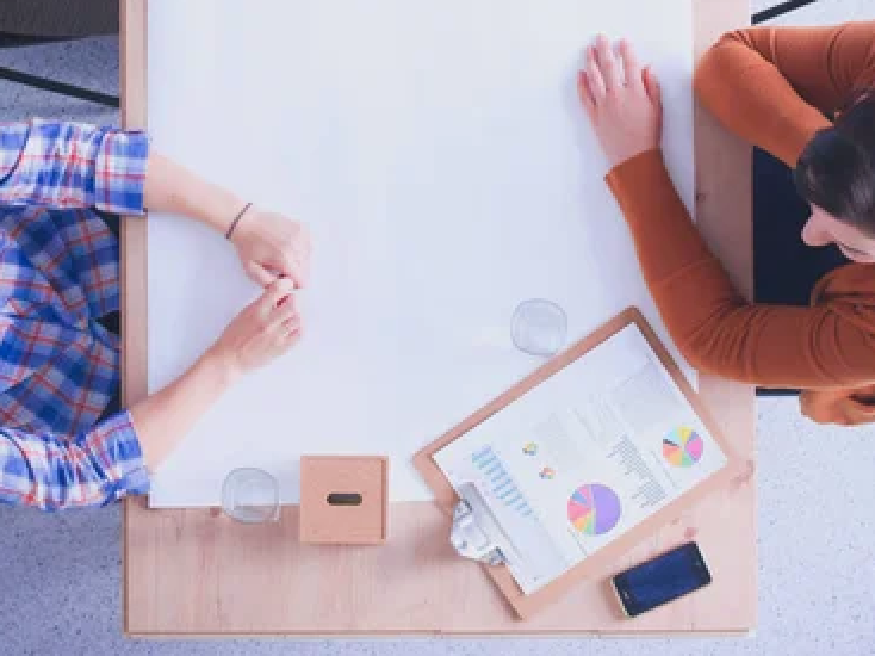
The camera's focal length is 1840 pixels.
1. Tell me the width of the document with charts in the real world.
roughly 0.2m
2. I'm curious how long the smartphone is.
roughly 0.1m
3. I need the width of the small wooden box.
roughly 0.1m
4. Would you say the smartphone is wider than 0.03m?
yes
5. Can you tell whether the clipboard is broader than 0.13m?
yes
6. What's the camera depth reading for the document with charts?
roughly 2.3m
